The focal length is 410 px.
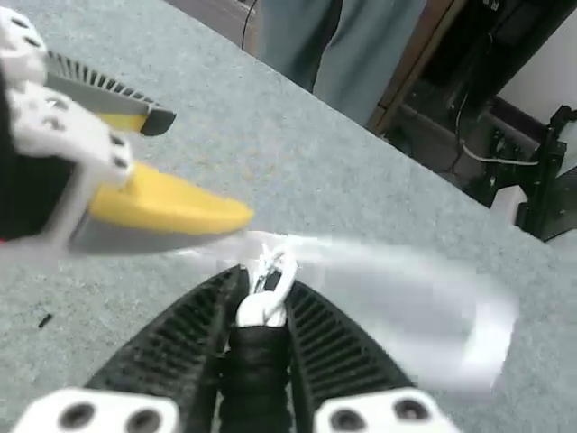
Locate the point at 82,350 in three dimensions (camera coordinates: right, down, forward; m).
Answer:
(-0.163, 0.112, 0.333)

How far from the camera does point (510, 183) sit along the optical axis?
128.1cm

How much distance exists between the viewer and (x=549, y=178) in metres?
1.25

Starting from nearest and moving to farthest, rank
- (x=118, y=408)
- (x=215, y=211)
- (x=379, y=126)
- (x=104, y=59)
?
(x=118, y=408), (x=215, y=211), (x=104, y=59), (x=379, y=126)

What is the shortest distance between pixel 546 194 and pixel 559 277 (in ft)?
2.87

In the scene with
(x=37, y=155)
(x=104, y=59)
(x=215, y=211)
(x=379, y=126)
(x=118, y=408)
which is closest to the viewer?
(x=118, y=408)

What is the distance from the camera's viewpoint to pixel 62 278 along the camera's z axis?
1.172 feet

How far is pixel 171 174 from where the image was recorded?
42.9 centimetres

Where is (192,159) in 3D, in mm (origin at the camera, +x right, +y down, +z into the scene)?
(-99, -58, 443)

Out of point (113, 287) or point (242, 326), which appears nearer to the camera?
point (242, 326)

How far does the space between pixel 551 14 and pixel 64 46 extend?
135.5 centimetres

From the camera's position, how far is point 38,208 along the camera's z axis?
4.31 inches

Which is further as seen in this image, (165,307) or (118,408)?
(165,307)

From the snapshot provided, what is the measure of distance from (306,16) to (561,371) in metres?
0.80

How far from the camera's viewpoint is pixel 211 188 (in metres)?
0.43

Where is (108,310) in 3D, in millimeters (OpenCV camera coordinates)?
(-150, 84, 352)

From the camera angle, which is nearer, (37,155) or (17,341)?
(37,155)

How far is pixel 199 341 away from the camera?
0.314 feet

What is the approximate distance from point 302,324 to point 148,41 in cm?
50.1

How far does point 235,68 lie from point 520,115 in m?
1.36

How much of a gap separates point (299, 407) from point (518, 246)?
474 mm

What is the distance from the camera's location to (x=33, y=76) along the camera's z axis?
11.5 cm

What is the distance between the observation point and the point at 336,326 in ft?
0.34
